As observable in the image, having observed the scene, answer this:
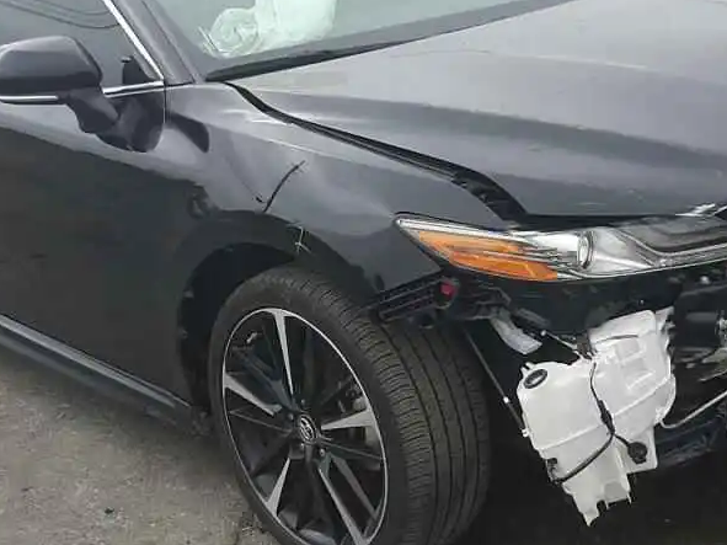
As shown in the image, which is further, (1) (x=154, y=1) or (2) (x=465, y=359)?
(1) (x=154, y=1)

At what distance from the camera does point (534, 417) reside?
2.67 metres

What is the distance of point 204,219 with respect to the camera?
3.19 meters

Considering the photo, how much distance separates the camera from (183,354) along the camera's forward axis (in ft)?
11.4

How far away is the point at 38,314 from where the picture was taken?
400 centimetres

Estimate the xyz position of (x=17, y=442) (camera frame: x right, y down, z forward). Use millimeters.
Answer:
(-1114, 547, 4193)

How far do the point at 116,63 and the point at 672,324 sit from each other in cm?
163

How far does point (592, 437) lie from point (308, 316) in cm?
71

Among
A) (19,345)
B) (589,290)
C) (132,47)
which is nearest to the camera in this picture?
(589,290)

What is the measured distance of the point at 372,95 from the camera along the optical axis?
3035 millimetres

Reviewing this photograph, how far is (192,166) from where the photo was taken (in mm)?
3218

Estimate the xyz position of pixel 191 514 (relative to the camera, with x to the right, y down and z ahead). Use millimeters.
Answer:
(-480, 675, 3636)

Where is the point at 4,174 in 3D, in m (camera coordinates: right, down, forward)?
(-1.06, -0.29, 3.86)

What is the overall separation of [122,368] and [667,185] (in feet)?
5.72

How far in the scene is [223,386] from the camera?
3.33 meters

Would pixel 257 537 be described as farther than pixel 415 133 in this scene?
Yes

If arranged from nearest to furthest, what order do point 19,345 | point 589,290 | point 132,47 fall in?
point 589,290 → point 132,47 → point 19,345

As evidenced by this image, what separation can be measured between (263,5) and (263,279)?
912mm

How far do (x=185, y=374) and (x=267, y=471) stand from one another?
37cm

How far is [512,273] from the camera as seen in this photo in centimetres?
263

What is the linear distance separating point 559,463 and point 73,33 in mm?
1842

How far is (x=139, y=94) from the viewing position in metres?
3.36
